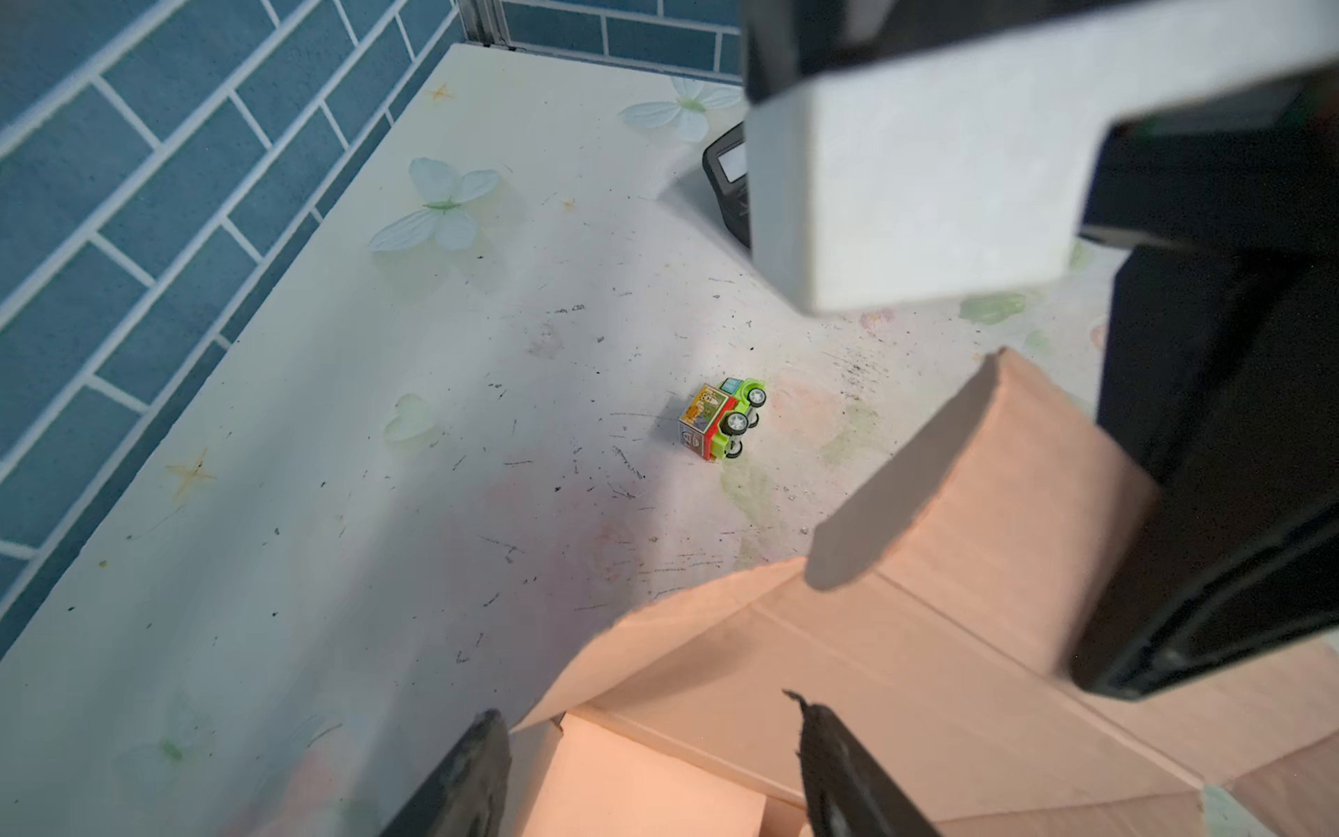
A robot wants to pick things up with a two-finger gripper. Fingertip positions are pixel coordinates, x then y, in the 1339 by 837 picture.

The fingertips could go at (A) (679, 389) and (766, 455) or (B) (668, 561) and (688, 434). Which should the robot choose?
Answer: A

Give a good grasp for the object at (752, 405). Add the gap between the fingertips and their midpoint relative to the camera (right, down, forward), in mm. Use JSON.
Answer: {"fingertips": [[683, 397], [762, 445]], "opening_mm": 58, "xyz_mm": [45, -21, 299]}

